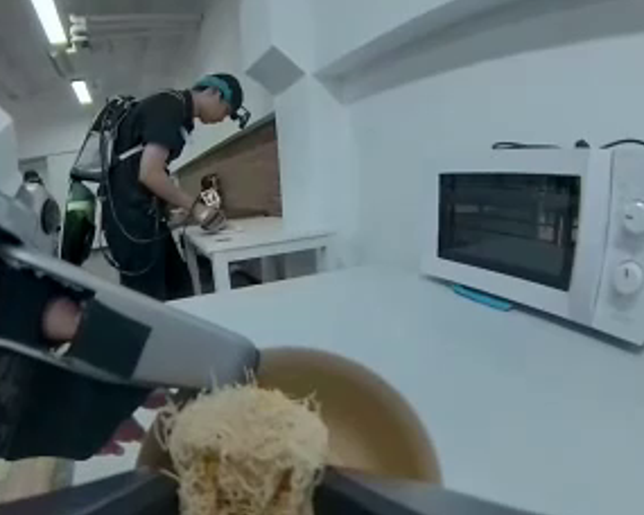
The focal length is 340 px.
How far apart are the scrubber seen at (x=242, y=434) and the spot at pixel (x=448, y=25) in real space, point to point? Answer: I get 136.6 cm.
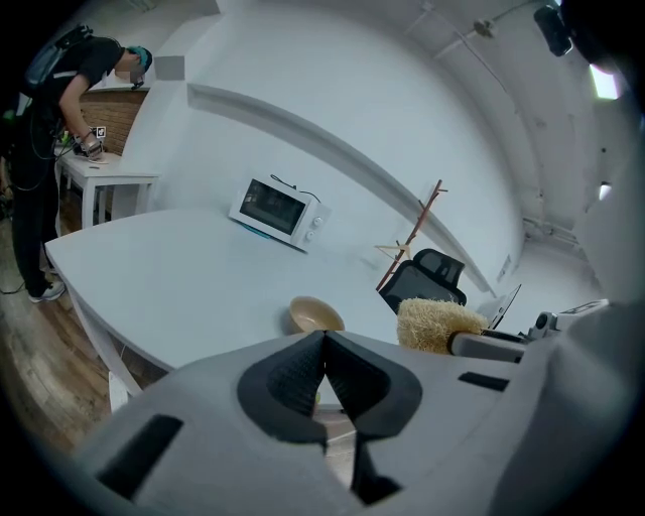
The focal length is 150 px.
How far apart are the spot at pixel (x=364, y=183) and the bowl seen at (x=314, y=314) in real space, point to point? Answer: I get 113.7 cm.
